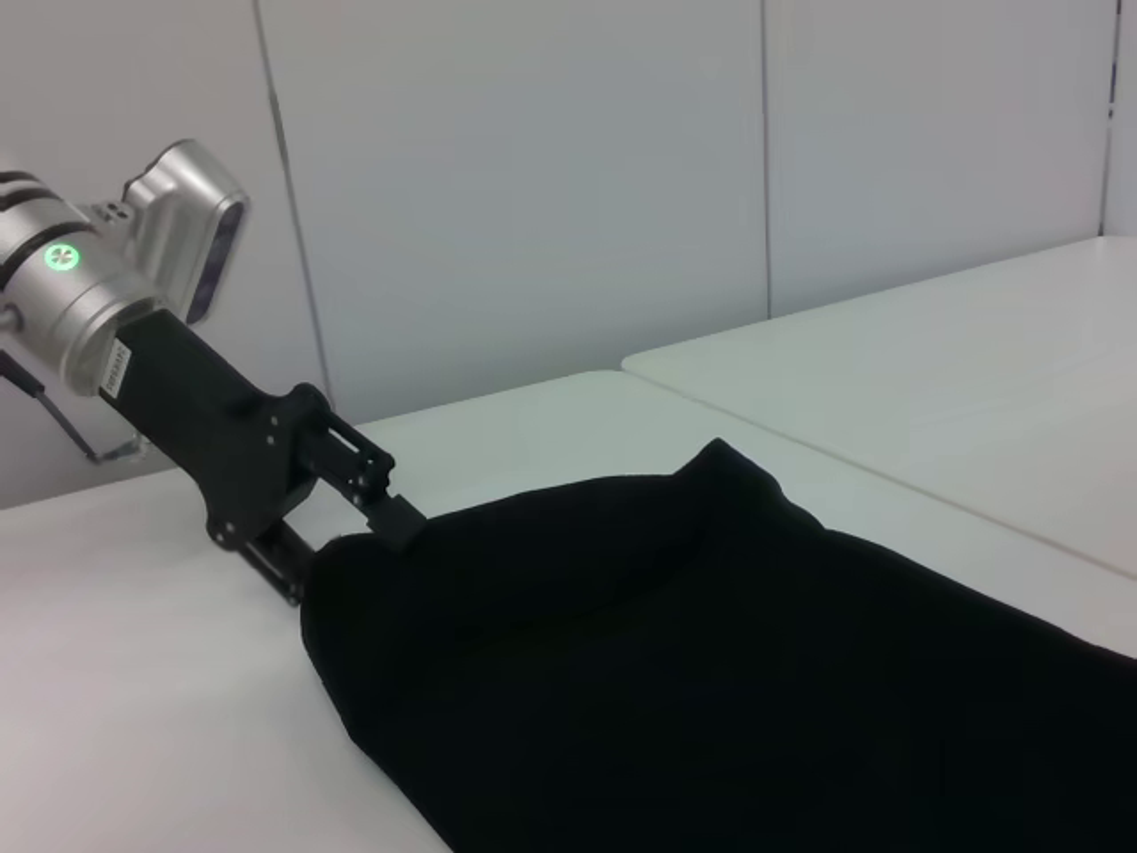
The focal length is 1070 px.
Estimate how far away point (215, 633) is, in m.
0.511
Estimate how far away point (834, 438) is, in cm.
66.2
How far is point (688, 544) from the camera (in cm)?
51.1
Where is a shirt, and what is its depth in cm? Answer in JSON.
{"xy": [748, 674], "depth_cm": 41.3}
